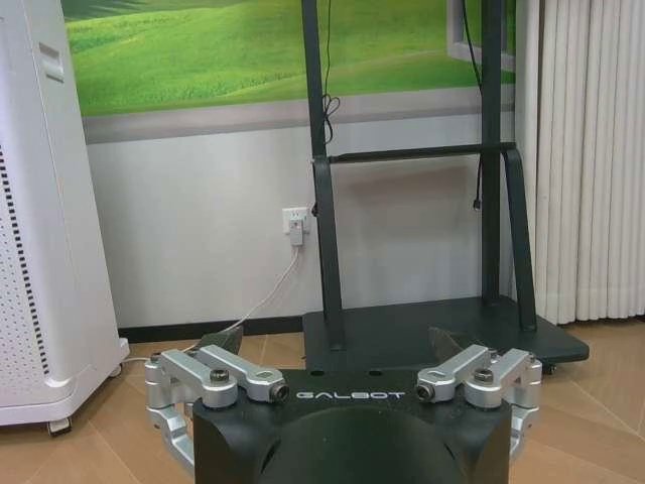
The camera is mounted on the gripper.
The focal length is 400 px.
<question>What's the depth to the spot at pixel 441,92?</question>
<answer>Around 1.25 m.</answer>
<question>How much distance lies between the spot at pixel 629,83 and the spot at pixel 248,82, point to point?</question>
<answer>Around 1.11 m.</answer>
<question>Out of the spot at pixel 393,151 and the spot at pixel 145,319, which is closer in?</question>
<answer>The spot at pixel 393,151.</answer>
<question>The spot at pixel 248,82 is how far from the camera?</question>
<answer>Around 1.24 m.</answer>
